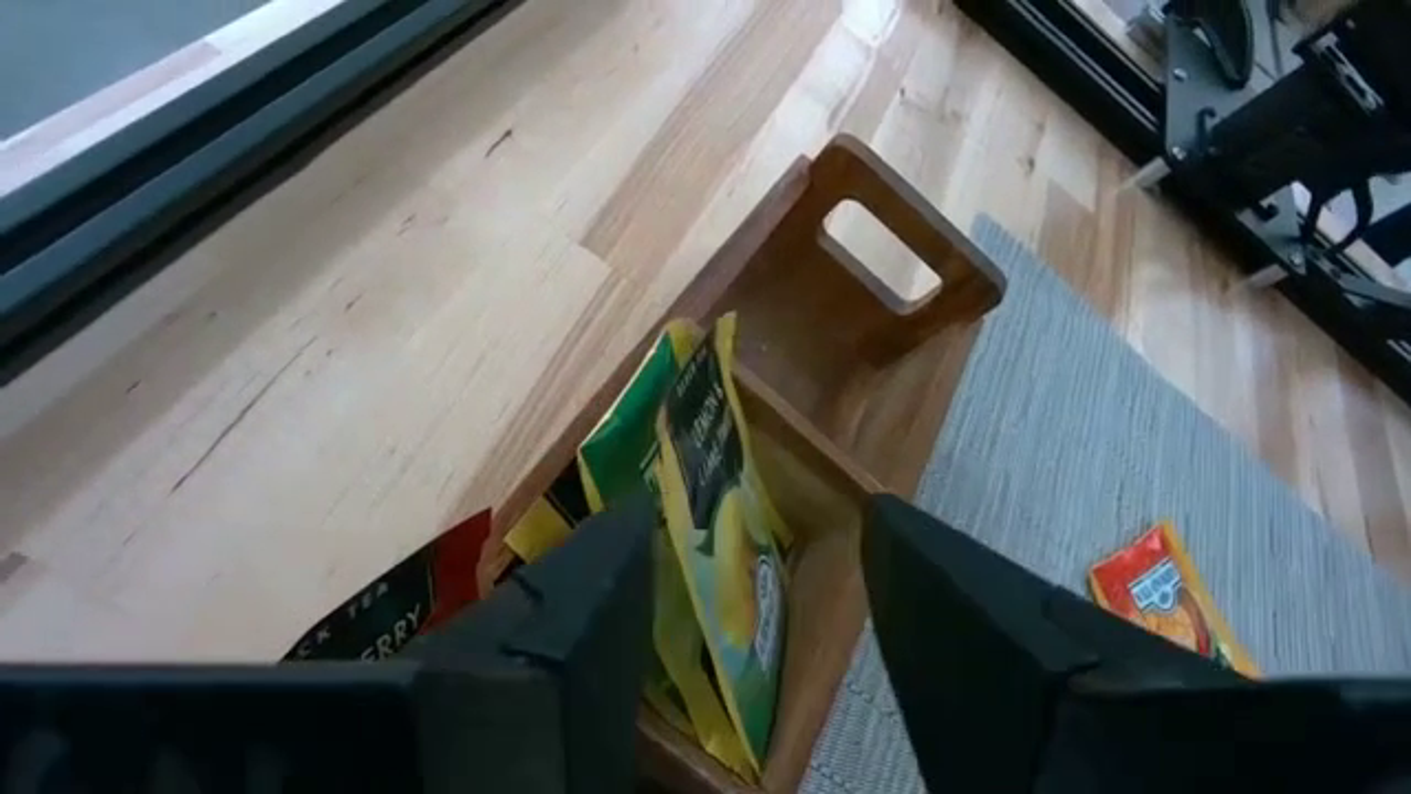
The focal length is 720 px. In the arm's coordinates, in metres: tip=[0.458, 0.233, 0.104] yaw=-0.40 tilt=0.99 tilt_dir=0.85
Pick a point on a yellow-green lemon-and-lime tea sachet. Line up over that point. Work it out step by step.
Yellow-green lemon-and-lime tea sachet: at (717, 519)
Spot straight below the gripper: (698, 584)
Offset right in the image ≈ 0.005 m
Offset up in the image ≈ 0.014 m
Image right, in the arm's axes = (cos(yaw), sin(yaw)) = (cos(-0.40), sin(-0.40)) = (0.921, -0.389)
Image up, in the arm's axes = (-sin(yaw), cos(yaw)) = (0.389, 0.921)
Move = offset right * image right + offset up * image up = 0.005 * (0.921, -0.389) + 0.014 * (0.389, 0.921) = (0.010, 0.011) m
New position = tip + move = (0.458, 0.233) + (0.010, 0.011) = (0.468, 0.244) m
Length of the move = sqrt(0.010^2 + 0.011^2) = 0.015 m
Already lined up (within 0.02 m)? 0.015 < 0.02, so yes
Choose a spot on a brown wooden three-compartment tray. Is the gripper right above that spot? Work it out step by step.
Brown wooden three-compartment tray: at (885, 387)
Spot straight below the gripper: (698, 584)
Offset right in the image ≈ 0.077 m
Offset up in the image ≈ 0.084 m
Image right, in the arm's axes = (cos(yaw), sin(yaw)) = (cos(-0.40), sin(-0.40)) = (0.921, -0.389)
Image up, in the arm's axes = (-sin(yaw), cos(yaw)) = (0.389, 0.921)
Move = offset right * image right + offset up * image up = 0.077 * (0.921, -0.389) + 0.084 * (0.389, 0.921) = (0.104, 0.047) m
New position = tip + move = (0.458, 0.233) + (0.104, 0.047) = (0.562, 0.280) m
Length of the move = sqrt(0.104^2 + 0.047^2) = 0.114 m
Lined up (within 0.02 m)? 0.114 >= 0.02, so no
